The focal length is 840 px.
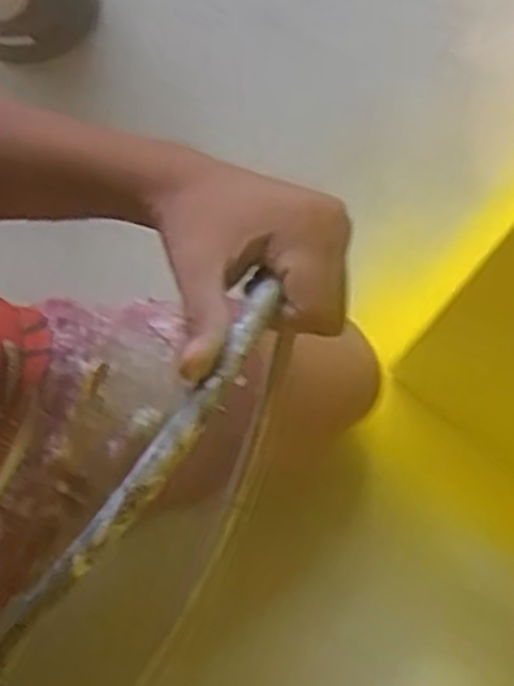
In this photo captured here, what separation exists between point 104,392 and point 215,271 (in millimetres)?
283

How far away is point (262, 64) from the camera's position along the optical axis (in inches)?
43.69

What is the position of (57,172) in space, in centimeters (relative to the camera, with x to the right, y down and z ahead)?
(-10.4, -8.9, 43.9)

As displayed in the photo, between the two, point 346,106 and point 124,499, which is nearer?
point 124,499

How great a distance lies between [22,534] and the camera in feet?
1.841

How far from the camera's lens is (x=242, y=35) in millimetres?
1112

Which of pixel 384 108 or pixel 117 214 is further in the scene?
pixel 384 108

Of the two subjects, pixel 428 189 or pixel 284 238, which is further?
pixel 428 189

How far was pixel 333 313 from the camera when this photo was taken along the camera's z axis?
37.4 centimetres

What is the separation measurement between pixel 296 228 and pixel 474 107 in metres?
0.663

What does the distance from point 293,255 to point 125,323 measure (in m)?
0.315

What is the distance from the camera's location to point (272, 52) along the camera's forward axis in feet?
3.595

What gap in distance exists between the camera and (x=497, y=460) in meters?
0.831

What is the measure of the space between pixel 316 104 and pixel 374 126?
0.088 m

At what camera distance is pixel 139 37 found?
117.2 cm

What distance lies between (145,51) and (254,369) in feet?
2.280

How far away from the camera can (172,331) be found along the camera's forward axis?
66.3 centimetres

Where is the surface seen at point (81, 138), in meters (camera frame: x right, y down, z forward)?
(-0.092, -0.107, 0.441)

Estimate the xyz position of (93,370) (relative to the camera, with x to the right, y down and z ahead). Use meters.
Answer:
(-0.119, 0.020, 0.608)

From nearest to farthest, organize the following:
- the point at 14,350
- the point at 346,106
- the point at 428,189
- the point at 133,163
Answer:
the point at 133,163, the point at 14,350, the point at 428,189, the point at 346,106

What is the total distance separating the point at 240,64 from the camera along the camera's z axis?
1129mm

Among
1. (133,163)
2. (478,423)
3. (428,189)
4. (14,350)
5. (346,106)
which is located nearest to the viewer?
(133,163)

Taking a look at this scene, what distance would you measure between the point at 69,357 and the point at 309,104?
60.9 centimetres
